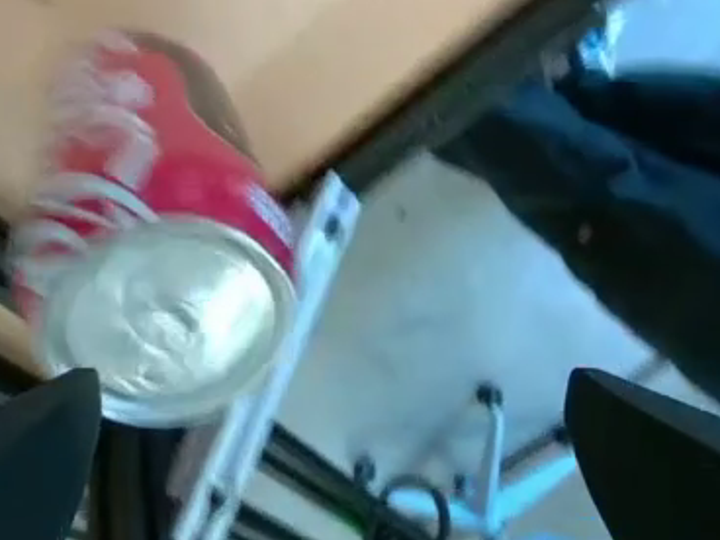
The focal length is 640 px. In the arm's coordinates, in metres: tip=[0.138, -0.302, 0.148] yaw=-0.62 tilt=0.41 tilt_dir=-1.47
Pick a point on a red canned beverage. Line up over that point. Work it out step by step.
Red canned beverage: at (149, 261)
Spot straight below the gripper: (267, 272)
Gap right in the picture ≈ -0.025 m
Gap up in the picture ≈ 0.006 m
Picture right, in the arm's axes = (cos(yaw), sin(yaw)) = (cos(-0.62), sin(-0.62)) = (0.814, -0.581)
Picture up, in the arm's axes = (-sin(yaw), cos(yaw)) = (0.581, 0.814)
Move = gap right × picture right + gap up × picture up = -0.025 × (0.814, -0.581) + 0.006 × (0.581, 0.814) = (-0.017, 0.019) m
Goal = tip + move = (0.138, -0.302) + (-0.017, 0.019) = (0.121, -0.283) m
Length of the move = √((-0.017)² + 0.019²) = 0.025 m
Lined up to begin with (within 0.02 m)? 0.025 ≥ 0.02, so no
